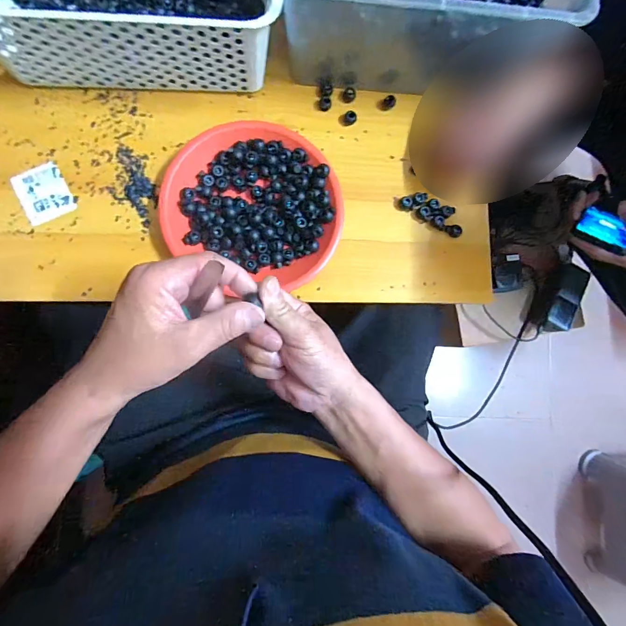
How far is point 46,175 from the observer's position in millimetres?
405

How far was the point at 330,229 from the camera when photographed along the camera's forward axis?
1.345 ft

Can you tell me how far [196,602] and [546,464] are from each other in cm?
102.3

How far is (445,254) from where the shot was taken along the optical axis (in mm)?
450

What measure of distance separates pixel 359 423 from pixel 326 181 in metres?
0.262

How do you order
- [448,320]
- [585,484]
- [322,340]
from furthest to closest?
[585,484]
[448,320]
[322,340]

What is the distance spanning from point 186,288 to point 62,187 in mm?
267

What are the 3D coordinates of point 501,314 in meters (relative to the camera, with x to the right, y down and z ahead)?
(0.393, 0.003, 0.766)

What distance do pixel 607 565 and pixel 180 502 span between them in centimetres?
114.0

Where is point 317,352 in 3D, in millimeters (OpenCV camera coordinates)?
(4, 32, 294)

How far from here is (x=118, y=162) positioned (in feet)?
1.364

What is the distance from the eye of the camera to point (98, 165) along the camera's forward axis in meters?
0.413

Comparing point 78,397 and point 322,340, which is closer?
point 78,397

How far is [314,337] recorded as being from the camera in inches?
11.65

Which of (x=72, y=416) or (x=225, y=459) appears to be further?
(x=225, y=459)

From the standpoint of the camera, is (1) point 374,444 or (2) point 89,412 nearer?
(2) point 89,412

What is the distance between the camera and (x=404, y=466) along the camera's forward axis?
0.328 m

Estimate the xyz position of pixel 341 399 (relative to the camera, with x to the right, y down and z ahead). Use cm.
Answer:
(2.4, 7.4, 31.5)

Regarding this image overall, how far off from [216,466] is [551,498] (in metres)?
1.023

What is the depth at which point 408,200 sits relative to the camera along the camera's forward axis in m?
0.439

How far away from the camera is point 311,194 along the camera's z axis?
0.414 m

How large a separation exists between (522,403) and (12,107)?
1193mm

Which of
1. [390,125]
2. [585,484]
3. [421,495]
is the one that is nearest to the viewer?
[421,495]
